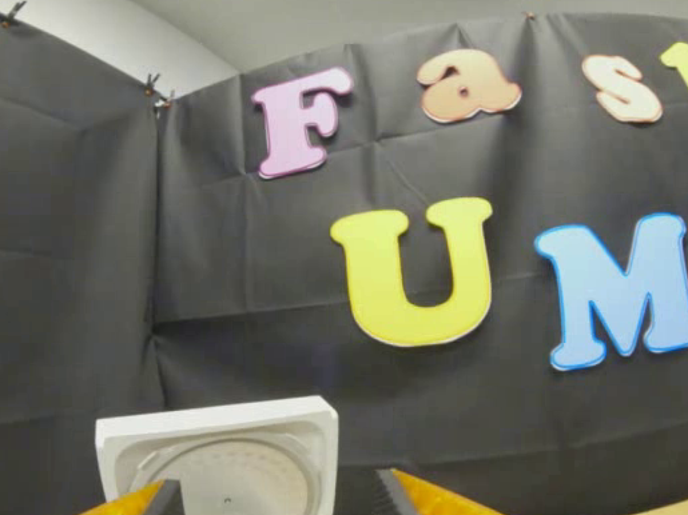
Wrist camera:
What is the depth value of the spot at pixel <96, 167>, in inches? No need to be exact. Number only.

39

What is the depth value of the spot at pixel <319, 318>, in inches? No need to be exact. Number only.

37

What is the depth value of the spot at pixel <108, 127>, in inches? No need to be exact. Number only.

42

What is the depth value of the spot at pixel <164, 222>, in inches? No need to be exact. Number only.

46

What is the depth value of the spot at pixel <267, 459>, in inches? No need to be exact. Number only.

15

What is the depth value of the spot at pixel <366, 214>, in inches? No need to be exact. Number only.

37

